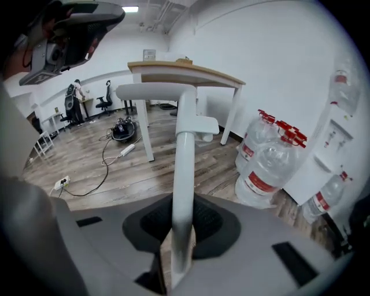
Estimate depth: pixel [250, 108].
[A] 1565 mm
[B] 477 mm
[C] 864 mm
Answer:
[C] 864 mm
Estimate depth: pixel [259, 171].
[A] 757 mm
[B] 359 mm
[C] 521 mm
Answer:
[B] 359 mm
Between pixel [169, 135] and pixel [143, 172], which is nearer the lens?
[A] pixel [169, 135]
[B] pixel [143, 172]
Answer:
[B] pixel [143, 172]
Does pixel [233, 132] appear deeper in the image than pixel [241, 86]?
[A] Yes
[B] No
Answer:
[A] Yes
